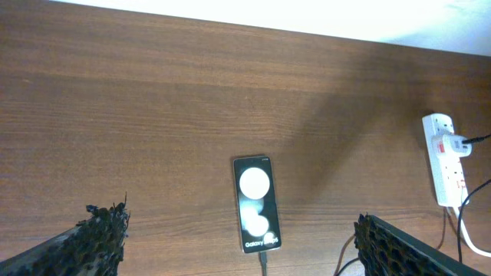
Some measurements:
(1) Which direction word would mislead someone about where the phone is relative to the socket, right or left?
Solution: Right.
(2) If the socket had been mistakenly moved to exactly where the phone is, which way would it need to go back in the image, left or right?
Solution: Right.
